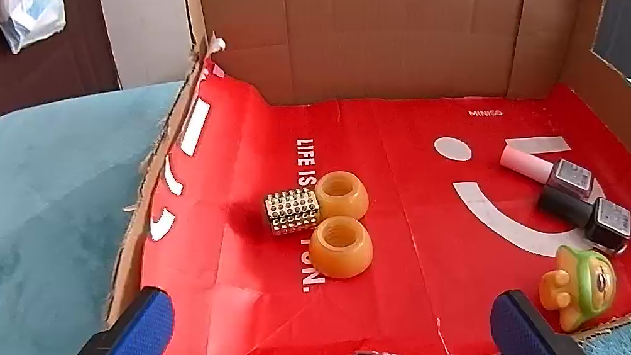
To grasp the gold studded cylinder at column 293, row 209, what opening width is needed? Edge to edge, the gold studded cylinder at column 293, row 209 spans 3.2 cm.
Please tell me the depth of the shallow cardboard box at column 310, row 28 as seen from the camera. From where the picture was taken, the shallow cardboard box at column 310, row 28 is about 30.7 cm away.
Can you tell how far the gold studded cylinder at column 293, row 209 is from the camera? The distance from the camera to the gold studded cylinder at column 293, row 209 is 22.6 cm.
